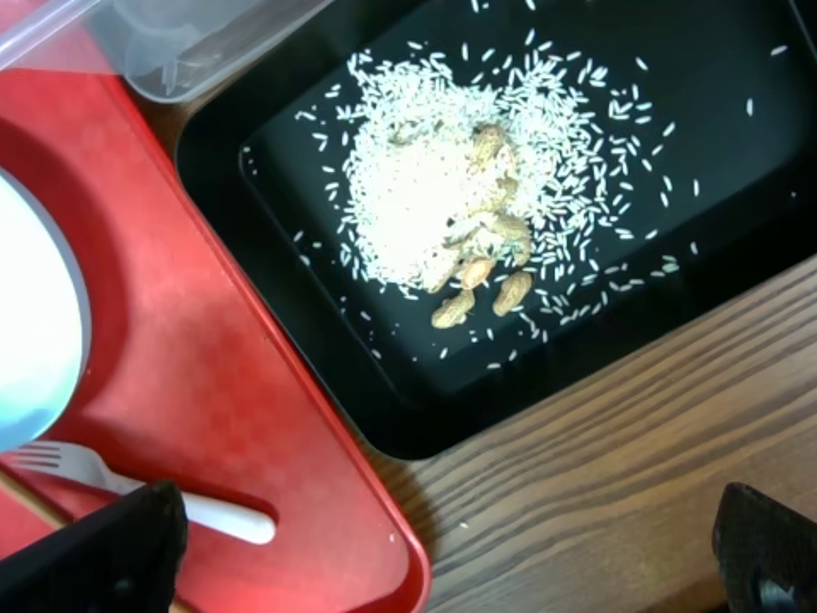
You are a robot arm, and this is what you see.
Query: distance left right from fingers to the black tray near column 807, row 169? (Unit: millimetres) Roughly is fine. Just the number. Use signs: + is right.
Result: +162
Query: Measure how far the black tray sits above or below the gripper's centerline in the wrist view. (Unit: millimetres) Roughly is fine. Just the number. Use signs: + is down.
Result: -24
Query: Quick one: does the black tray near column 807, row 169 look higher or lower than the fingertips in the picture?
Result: higher
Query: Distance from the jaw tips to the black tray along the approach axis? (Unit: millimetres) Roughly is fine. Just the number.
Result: 182
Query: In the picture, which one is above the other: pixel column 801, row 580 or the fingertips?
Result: the fingertips
